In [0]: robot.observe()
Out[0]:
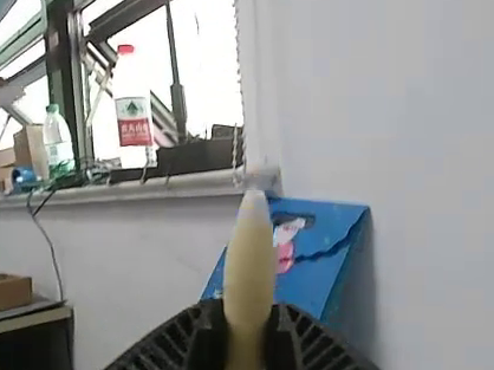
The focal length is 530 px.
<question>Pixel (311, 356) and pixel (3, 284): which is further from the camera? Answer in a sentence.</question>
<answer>Measured from the camera, the farther of pixel (311, 356) and pixel (3, 284) is pixel (3, 284).</answer>
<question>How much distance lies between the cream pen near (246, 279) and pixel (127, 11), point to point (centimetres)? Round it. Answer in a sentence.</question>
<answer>Going straight from the cream pen near (246, 279) to pixel (127, 11) covers 125 cm.</answer>
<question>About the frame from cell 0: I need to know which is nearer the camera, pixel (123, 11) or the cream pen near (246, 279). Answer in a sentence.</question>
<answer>For pixel (123, 11) versus the cream pen near (246, 279), closer to the camera is the cream pen near (246, 279).</answer>
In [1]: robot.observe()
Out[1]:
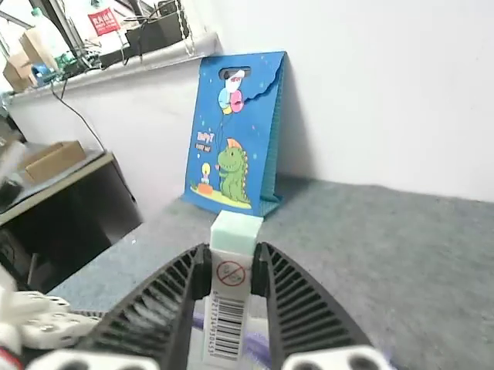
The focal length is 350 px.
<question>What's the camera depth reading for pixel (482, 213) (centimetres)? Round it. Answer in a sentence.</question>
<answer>As far as I can tell, pixel (482, 213) is 41 cm from the camera.</answer>
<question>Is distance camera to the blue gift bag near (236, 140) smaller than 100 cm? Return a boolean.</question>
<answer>true</answer>
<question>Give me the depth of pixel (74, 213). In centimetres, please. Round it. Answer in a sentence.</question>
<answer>Relative to the camera, pixel (74, 213) sits at a depth of 123 cm.</answer>
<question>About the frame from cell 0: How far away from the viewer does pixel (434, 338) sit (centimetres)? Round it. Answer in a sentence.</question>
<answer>The camera is separated from pixel (434, 338) by 49 cm.</answer>
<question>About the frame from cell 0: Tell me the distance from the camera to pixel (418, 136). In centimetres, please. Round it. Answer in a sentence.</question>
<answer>The range from the camera to pixel (418, 136) is 49 cm.</answer>
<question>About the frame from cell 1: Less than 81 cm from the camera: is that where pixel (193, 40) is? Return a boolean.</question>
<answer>true</answer>
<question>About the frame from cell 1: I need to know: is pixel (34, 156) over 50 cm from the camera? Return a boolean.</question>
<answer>true</answer>
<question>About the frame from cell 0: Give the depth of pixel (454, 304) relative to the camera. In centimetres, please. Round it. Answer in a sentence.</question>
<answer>Pixel (454, 304) lies at roughly 47 cm from the camera.</answer>
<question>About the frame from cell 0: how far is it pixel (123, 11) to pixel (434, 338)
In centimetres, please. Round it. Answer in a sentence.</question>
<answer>The direct distance between pixel (123, 11) and pixel (434, 338) works out to 107 cm.</answer>
